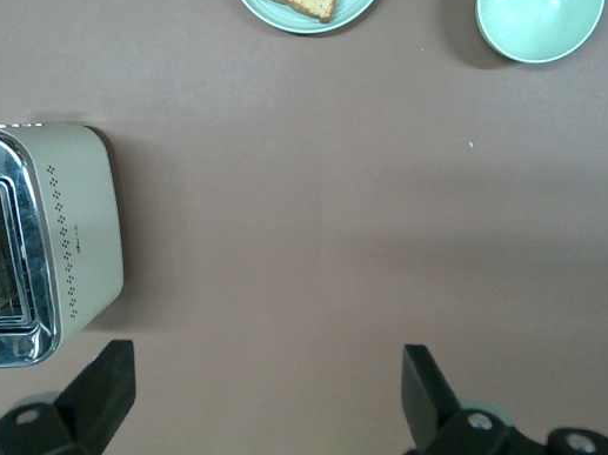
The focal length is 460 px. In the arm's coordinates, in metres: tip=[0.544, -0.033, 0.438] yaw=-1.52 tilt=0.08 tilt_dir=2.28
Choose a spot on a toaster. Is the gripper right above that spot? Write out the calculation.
Toaster: at (28, 192)
Where the gripper would land: (311, 198)
Error right in the image: about -0.267 m
Error up in the image: about 0.033 m
Image right, in the arm's axes = (cos(yaw), sin(yaw)) = (cos(-1.52), sin(-1.52)) = (0.051, -0.999)
Image up, in the arm's axes = (-sin(yaw), cos(yaw)) = (0.999, 0.051)
Move = error right * image right + error up * image up = -0.267 * (0.051, -0.999) + 0.033 * (0.999, 0.051) = (0.019, 0.268) m
Goal = tip + move = (0.544, -0.033) + (0.019, 0.268) = (0.563, 0.235) m
Distance to move = sqrt(0.019^2 + 0.268^2) = 0.269 m
Lined up (within 0.02 m)? 0.269 >= 0.02, so no
